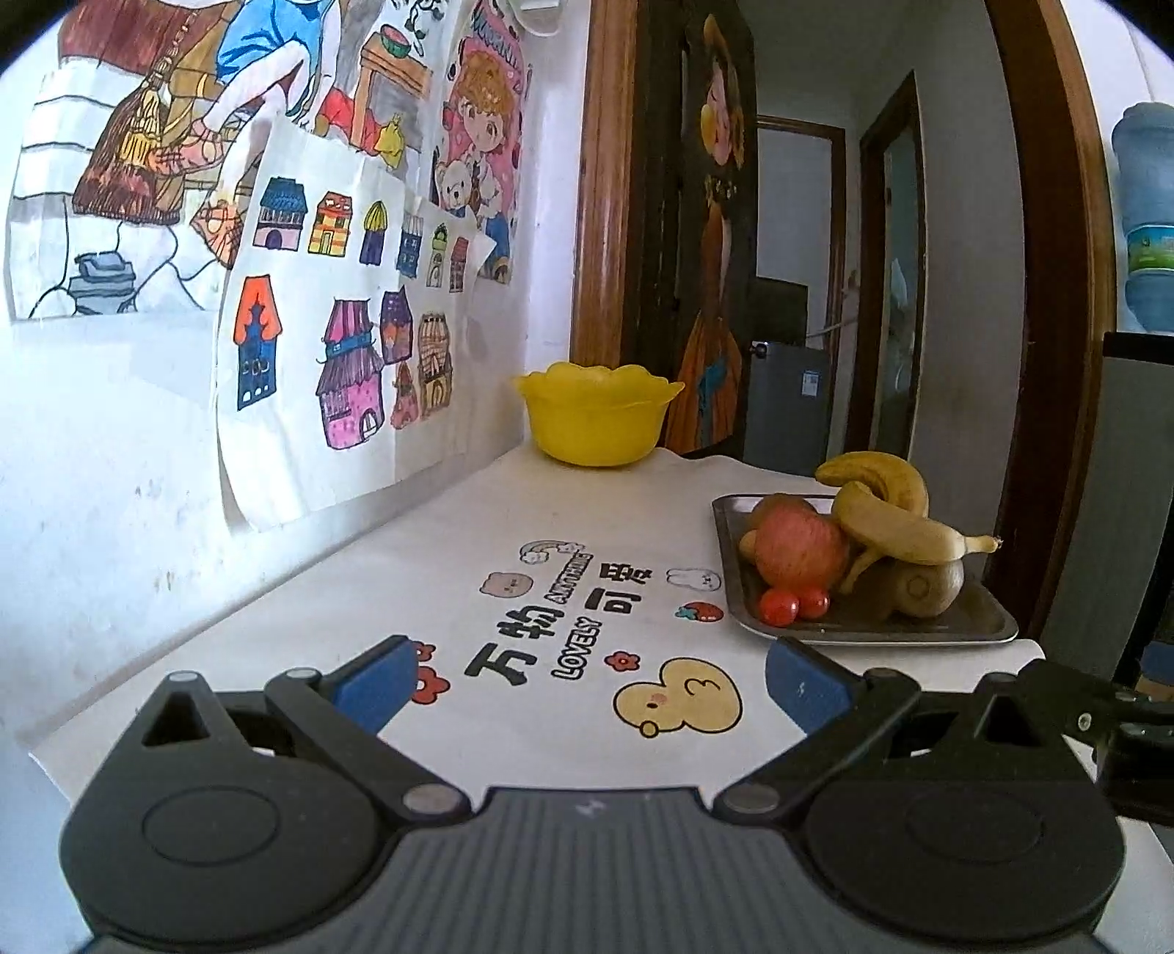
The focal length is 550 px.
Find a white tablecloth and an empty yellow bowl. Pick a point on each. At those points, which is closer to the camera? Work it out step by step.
White tablecloth: pixel (469, 543), depth ≈ 42.3 cm
Empty yellow bowl: pixel (594, 414), depth ≈ 62.6 cm
Compare the depths: 42.3 < 62.6
Answer: white tablecloth
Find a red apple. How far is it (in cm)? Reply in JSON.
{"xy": [799, 547], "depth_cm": 34.1}
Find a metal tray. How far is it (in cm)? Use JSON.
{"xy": [976, 630], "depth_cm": 29.2}
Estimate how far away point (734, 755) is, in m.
0.210
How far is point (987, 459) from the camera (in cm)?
110.6
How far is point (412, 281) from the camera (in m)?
0.445
